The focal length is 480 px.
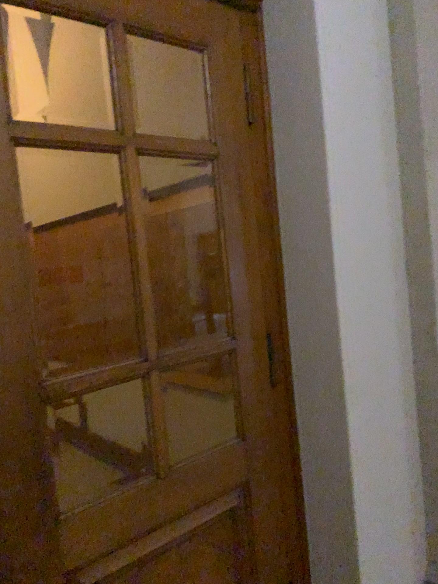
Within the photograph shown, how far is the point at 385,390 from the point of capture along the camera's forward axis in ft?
6.53

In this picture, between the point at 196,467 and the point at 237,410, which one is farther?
the point at 237,410

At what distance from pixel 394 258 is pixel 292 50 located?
926 millimetres

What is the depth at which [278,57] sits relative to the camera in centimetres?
185

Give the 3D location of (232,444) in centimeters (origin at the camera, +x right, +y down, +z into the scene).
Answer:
(5, 59, 178)

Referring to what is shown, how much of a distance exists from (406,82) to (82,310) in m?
3.33

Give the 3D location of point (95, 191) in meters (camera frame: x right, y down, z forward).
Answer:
(-1.06, -0.81, 4.20)

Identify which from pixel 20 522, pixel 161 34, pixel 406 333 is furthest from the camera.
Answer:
pixel 406 333

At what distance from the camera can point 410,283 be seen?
2084 mm

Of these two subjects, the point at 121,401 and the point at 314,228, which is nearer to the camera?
the point at 314,228

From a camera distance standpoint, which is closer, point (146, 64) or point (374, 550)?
point (374, 550)

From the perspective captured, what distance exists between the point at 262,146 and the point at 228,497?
1331 millimetres

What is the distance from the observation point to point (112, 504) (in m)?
1.43

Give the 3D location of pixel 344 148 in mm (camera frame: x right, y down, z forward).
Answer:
(478, -519, 1830)

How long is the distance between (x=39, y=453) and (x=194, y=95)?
2381 millimetres

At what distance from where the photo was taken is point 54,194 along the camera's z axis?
185 inches

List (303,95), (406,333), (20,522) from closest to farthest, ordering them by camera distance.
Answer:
(20,522)
(303,95)
(406,333)

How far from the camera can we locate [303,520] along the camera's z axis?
1988 mm

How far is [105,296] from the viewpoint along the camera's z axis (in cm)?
409

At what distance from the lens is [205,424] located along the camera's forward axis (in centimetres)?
323

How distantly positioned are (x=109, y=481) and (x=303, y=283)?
288 cm

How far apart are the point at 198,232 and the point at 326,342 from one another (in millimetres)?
1438

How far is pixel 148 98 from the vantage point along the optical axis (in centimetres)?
331
